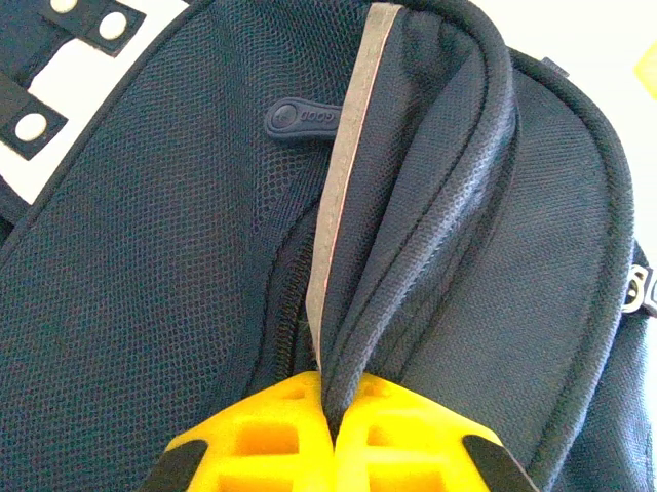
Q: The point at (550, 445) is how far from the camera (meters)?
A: About 0.083 meters from the camera.
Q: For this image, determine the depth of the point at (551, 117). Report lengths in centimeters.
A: It's 10.2 centimeters away.
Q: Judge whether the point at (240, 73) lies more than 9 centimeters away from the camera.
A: yes
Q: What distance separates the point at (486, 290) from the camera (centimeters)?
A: Somewhere near 9.3 centimeters.
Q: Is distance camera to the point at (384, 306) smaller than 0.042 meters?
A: no
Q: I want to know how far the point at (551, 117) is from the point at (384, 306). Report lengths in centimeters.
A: They're about 6.9 centimeters apart.
